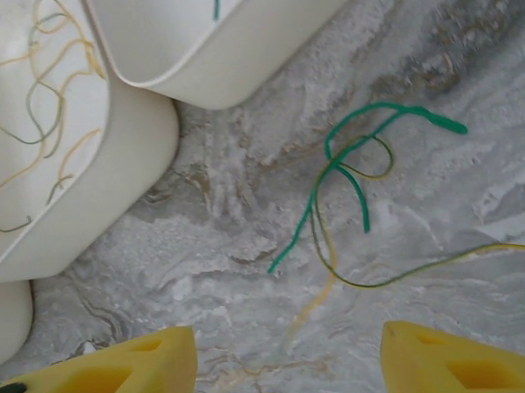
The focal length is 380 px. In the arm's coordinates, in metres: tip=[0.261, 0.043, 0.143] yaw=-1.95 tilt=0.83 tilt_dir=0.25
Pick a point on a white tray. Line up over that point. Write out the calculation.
White tray: pixel (165, 43)
Going straight down, the gripper lands at: (422, 303)
Offset right in the picture ≈ -0.183 m
Offset up in the picture ≈ 0.209 m
Picture right, in the arm's axes = (cos(yaw), sin(yaw)) = (cos(-1.95), sin(-1.95)) = (-0.370, -0.929)
Picture up, in the arm's axes = (-sin(yaw), cos(yaw)) = (0.929, -0.370)
Move = offset right × picture right + offset up × picture up = -0.183 × (-0.370, -0.929) + 0.209 × (0.929, -0.370) = (0.262, 0.093) m
New position = tip + move = (0.261, 0.043) + (0.262, 0.093) = (0.523, 0.136) m
Distance to move = √(0.262² + 0.093²) = 0.278 m
Lined up before the move (within 0.02 m)? 0.278 ≥ 0.02, so no
